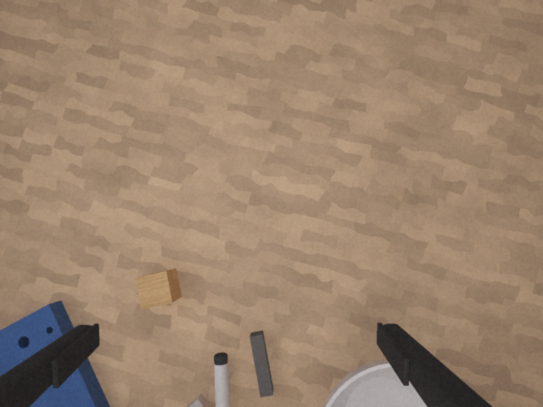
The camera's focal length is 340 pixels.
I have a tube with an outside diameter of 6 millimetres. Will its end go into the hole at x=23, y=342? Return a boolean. true
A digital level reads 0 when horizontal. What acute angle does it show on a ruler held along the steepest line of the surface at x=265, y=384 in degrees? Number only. 0
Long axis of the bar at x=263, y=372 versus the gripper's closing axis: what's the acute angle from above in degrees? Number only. 79
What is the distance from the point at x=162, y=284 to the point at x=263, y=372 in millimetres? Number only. 135
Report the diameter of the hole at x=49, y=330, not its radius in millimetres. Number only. 7
